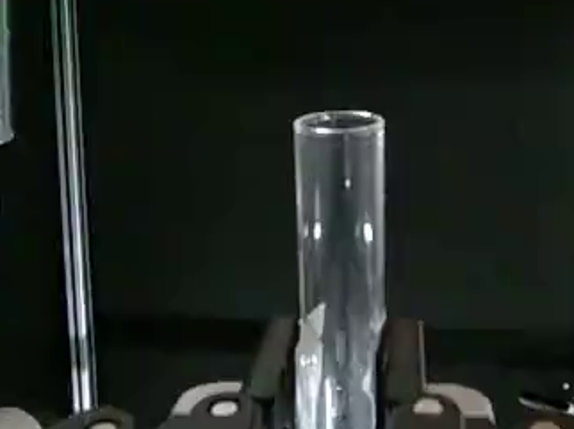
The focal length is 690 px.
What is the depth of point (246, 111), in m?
1.439
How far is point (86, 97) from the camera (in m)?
1.475
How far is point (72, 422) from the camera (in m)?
0.103
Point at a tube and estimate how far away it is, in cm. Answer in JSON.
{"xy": [339, 145], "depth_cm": 14.0}
